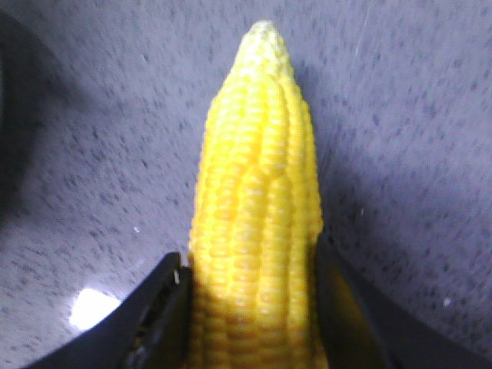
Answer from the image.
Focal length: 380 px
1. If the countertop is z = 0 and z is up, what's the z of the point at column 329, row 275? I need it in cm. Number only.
8.2
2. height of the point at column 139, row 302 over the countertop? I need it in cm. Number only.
9.9
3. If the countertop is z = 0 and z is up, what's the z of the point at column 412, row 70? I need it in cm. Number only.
0.0
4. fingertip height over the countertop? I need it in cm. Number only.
6.2
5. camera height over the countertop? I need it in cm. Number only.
18.3
